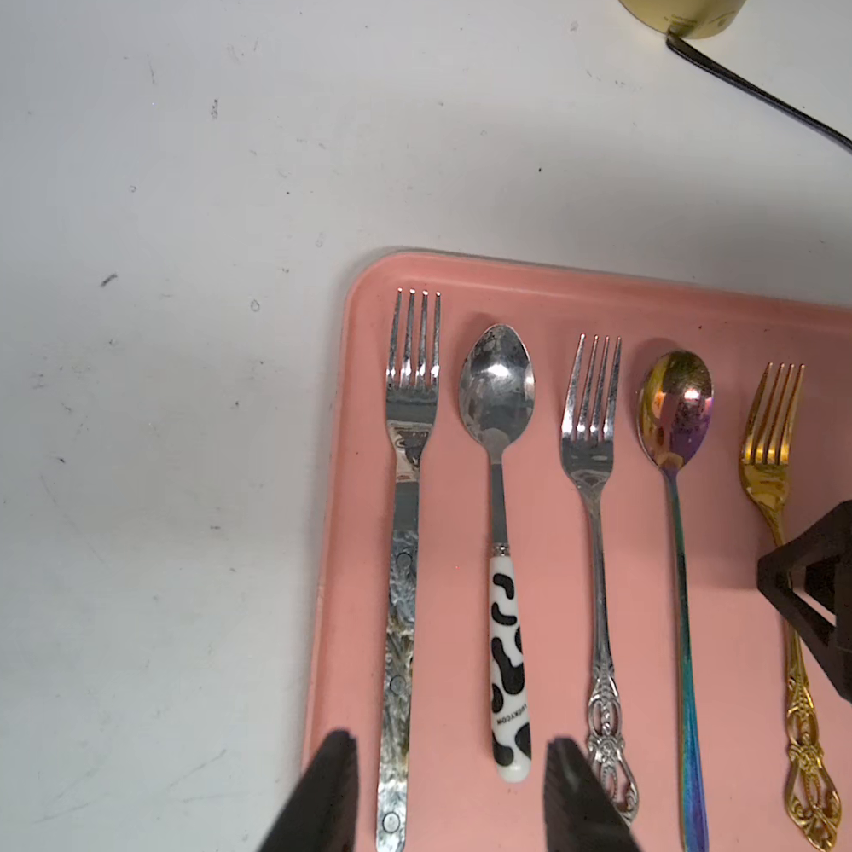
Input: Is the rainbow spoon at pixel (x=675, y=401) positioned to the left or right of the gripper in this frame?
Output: That's right.
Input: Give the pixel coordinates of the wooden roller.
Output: I can't answer that: there isn't a wooden roller in the photo.
